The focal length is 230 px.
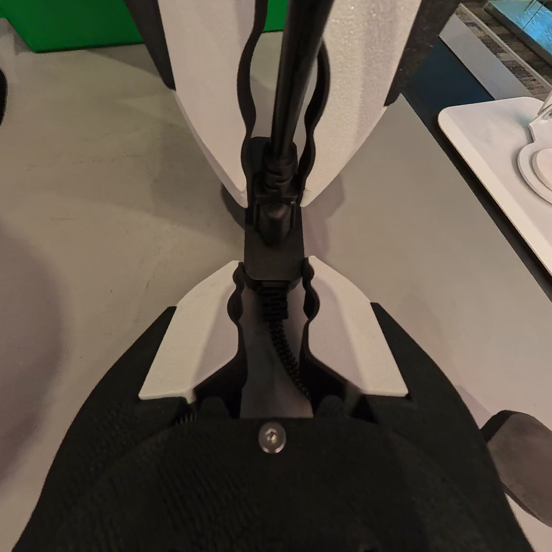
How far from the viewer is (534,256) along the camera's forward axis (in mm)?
197

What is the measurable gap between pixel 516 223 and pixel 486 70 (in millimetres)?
242

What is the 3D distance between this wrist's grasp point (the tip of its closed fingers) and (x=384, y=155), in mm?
168

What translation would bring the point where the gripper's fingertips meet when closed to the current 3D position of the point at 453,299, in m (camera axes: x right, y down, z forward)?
(0.134, 0.024, 0.029)

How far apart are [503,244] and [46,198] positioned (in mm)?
362

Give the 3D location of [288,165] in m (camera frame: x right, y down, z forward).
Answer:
(0.005, -0.046, 0.096)

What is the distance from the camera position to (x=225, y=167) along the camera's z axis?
9.8 cm

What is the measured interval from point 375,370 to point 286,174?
3.21 inches

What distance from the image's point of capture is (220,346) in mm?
76

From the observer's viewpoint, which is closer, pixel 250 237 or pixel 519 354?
pixel 250 237

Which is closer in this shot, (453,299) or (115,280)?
(115,280)

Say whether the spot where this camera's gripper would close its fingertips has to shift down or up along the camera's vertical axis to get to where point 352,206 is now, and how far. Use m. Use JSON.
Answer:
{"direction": "up", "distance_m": 0.052}

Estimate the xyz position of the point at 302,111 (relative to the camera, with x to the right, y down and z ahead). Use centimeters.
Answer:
(2.6, -16.3, 23.0)

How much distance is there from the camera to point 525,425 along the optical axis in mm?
108

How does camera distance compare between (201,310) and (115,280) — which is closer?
(201,310)

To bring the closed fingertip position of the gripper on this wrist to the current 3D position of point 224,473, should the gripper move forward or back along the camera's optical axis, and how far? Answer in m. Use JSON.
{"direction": "back", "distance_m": 0.100}

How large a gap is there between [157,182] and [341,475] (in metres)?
0.206

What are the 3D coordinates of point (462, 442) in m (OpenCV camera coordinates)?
(0.042, 0.038, 0.053)

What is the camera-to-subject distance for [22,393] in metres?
0.125

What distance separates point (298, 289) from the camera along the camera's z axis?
0.163m

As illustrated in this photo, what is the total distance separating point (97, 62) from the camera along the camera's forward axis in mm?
221

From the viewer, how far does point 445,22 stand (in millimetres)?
65

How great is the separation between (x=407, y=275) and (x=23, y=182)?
11.54 inches

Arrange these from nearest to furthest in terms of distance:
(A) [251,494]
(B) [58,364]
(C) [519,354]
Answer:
(A) [251,494], (B) [58,364], (C) [519,354]

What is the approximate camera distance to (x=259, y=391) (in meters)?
0.138

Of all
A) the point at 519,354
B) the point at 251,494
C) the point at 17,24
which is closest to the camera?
the point at 251,494

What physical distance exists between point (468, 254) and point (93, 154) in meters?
0.314
